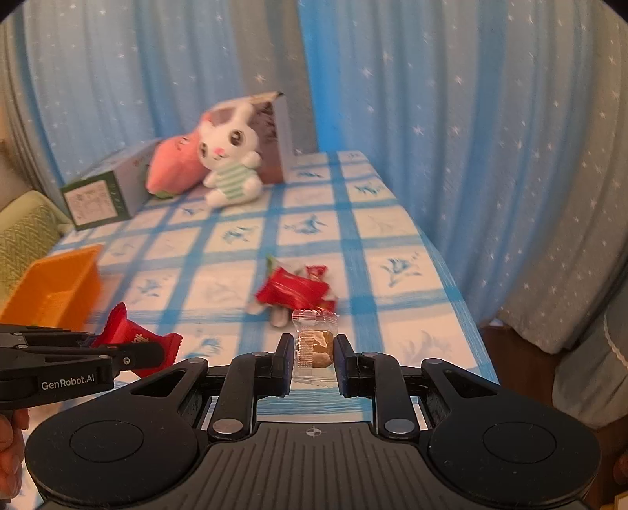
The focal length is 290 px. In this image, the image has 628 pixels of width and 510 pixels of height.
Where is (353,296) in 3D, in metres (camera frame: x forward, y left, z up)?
(0.341, -0.047, -0.029)

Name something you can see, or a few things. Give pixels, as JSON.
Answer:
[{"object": "clear-wrapped brown candy", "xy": [316, 343]}]

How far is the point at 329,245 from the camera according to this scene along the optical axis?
1.361 feet

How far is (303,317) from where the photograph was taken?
0.15 metres

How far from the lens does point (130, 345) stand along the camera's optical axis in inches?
6.50

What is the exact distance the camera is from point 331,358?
0.428 ft

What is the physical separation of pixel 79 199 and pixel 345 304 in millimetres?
664

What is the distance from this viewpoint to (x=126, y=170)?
0.55 metres

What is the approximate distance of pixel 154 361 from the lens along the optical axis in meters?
0.18

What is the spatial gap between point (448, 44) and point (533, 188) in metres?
0.48

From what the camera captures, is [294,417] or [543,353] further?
[543,353]

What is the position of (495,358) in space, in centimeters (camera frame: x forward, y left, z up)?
(102.5, -76.7, -36.3)

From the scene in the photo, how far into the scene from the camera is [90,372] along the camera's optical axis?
11.2 cm

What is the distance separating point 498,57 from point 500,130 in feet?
0.68

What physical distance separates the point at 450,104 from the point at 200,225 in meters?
0.62

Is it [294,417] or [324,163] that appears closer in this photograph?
[294,417]

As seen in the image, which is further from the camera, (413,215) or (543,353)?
(543,353)

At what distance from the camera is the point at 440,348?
0.886 feet
